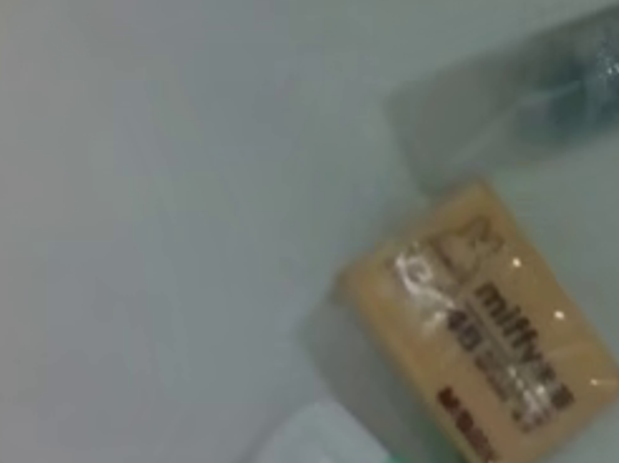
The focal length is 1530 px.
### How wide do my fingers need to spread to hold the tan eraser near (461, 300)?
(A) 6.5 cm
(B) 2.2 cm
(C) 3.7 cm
B

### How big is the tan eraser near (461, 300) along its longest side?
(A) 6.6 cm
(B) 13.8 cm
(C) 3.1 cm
C

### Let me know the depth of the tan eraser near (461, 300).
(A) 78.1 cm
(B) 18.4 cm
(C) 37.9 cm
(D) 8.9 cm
B

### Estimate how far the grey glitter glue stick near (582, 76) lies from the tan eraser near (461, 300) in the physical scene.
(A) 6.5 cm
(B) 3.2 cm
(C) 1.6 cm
B

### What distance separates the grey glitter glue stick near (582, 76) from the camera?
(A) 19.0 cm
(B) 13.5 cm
A

